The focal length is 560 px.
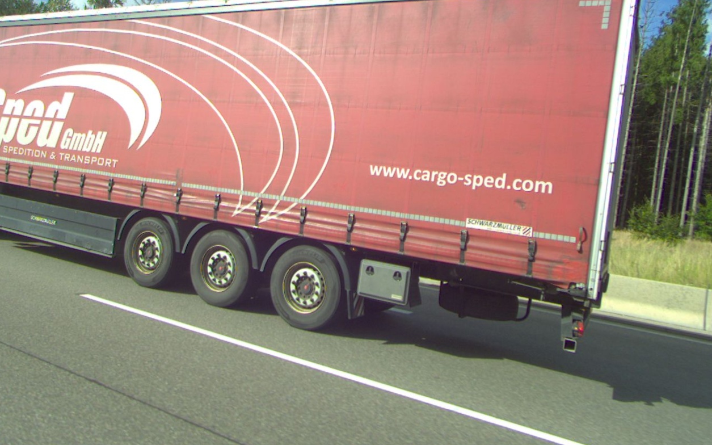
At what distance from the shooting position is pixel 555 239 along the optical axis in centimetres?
555

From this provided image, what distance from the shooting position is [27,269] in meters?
7.71

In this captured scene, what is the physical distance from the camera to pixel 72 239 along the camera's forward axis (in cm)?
838

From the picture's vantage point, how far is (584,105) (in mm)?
5485

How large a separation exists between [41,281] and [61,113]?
2.94 meters

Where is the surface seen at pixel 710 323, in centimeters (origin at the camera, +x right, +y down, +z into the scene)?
(670, 184, 1171)

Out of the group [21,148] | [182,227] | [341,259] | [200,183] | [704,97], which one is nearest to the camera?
[704,97]

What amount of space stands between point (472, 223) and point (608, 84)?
1732mm

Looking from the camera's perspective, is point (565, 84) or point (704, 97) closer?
point (704, 97)

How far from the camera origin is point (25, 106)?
894cm

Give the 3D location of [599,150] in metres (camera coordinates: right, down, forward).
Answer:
(2.21, -0.64, 5.43)

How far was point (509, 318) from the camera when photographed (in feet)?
19.8

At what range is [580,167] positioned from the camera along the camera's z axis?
5.48 m

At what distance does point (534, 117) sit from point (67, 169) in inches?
277

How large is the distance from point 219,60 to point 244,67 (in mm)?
446

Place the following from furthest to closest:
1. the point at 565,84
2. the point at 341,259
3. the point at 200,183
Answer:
the point at 200,183 > the point at 341,259 > the point at 565,84

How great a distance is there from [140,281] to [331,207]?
3.49 meters

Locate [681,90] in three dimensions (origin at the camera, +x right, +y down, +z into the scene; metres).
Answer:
(2.79, -1.11, 5.19)

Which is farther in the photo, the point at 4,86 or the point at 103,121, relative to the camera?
the point at 4,86

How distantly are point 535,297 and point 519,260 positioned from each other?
0.71 m

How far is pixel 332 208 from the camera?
6767mm

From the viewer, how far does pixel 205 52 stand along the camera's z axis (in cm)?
739

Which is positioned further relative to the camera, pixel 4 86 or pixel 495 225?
pixel 4 86
